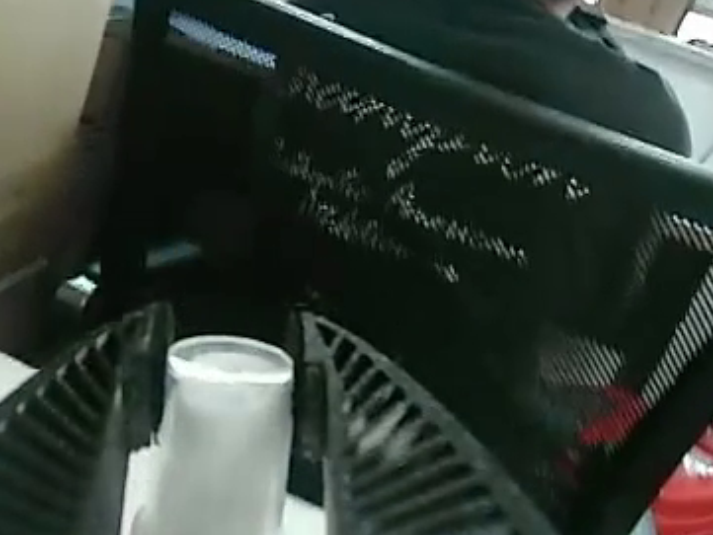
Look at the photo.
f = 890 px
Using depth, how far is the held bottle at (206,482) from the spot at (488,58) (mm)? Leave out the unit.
639
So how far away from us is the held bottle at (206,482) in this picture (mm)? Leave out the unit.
129
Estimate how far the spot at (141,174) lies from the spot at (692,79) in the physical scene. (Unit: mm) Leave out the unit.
1697
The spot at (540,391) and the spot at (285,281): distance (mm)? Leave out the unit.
203
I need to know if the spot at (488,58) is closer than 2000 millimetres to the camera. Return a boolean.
True
